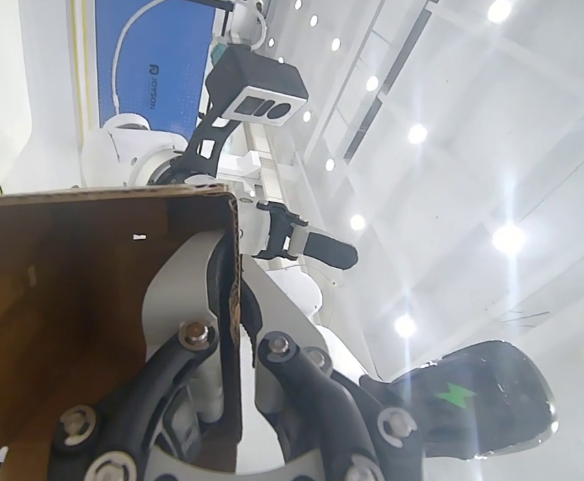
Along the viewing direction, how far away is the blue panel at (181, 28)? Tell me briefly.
I'd estimate 2.59m.
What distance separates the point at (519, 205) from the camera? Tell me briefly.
Estimated at 3.91m.
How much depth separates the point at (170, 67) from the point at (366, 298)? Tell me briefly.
Around 2.74m deeper.
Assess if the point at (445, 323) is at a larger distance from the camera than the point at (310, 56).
nope
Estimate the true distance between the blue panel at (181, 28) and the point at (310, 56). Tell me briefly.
Around 4.72m.
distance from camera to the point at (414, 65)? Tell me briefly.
It's 5.01m away.
